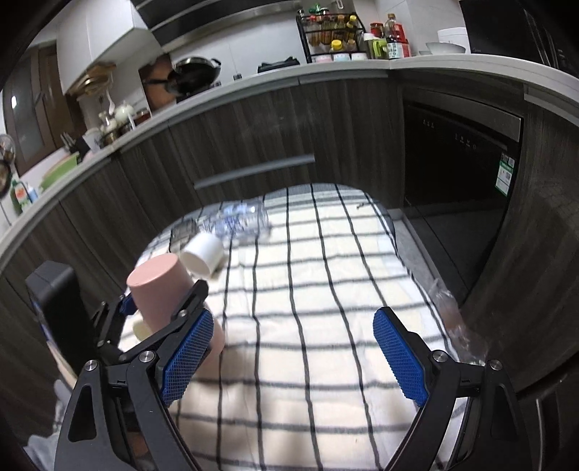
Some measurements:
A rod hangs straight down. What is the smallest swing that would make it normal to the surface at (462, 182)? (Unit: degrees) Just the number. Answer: 88
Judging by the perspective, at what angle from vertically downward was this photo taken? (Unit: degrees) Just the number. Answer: 53
